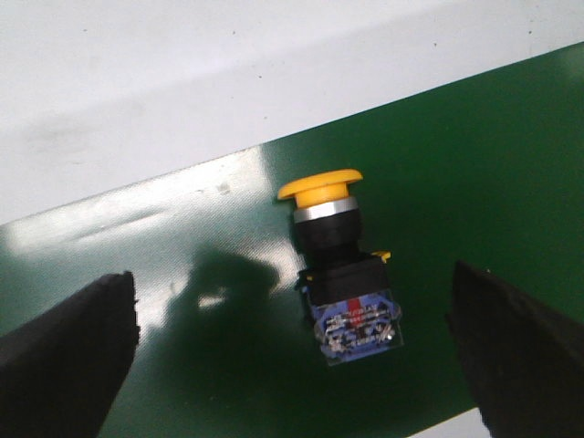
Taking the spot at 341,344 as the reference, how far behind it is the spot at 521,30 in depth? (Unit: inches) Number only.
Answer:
3.9
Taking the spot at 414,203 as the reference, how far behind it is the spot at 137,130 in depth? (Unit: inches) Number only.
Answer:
2.4
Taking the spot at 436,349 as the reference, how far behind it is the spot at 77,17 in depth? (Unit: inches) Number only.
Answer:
2.9
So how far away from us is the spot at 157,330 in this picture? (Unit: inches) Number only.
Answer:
7.9
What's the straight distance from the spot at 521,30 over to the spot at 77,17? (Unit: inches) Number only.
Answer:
10.9
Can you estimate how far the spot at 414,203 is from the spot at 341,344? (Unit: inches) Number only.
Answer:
2.9
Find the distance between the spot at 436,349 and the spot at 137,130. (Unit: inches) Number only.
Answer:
8.1
